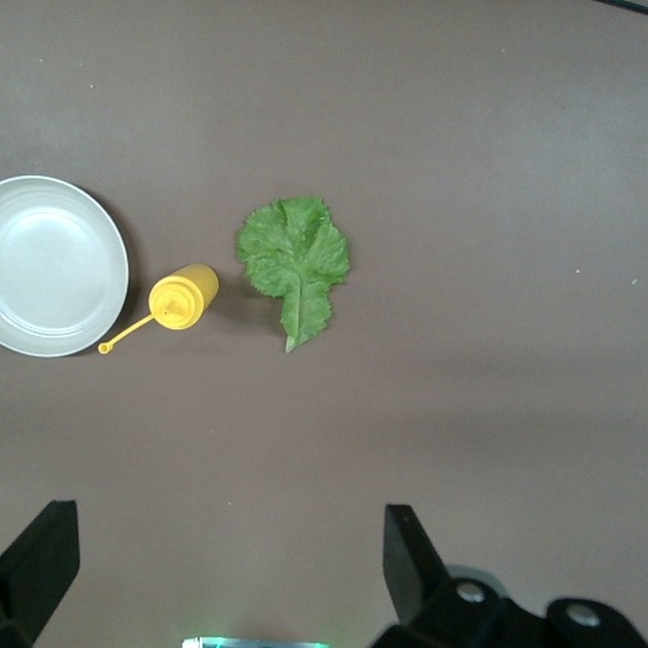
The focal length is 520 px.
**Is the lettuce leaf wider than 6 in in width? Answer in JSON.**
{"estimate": false}

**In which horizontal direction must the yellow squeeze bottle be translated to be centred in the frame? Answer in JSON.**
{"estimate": "right"}

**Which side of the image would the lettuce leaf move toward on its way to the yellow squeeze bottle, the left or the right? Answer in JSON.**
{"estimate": "left"}

